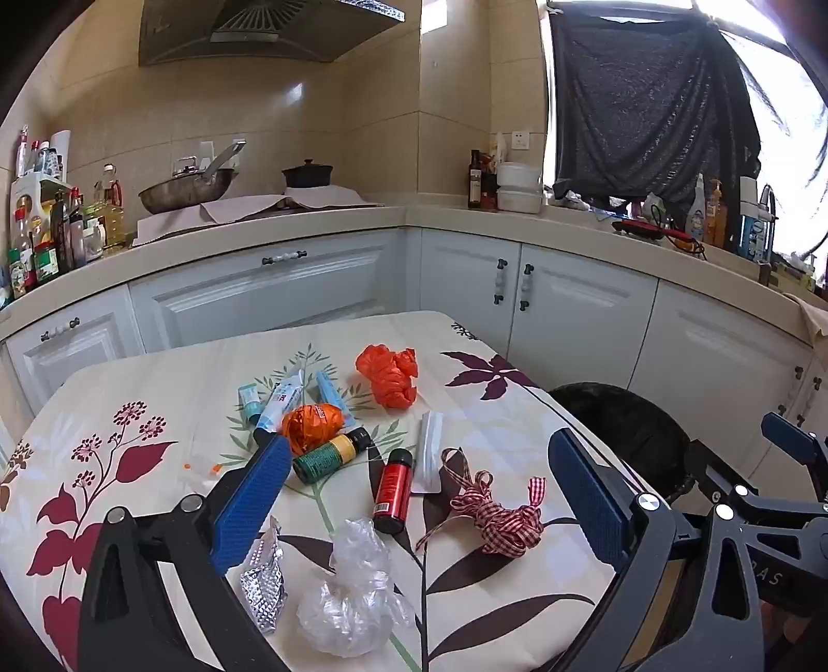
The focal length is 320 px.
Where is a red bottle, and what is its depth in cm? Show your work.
Location: (394, 489)
Edge pixels: (377, 489), (410, 494)
Size in pixels = sqrt((410 - 377)^2 + (494 - 489)^2) = 33 px
Physical size: about 2.3 cm
Depth = focal length * physical size / size in pixels = 320 * 2.3 / 33 = 22.3 cm
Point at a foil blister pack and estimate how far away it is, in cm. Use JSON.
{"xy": [264, 584], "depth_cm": 13.6}
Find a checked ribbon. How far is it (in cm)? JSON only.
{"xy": [497, 517], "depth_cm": 18.3}
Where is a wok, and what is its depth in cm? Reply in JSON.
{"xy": [187, 189], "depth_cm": 59.8}
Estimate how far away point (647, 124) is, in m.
0.74
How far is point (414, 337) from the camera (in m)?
0.48
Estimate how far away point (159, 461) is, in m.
0.22
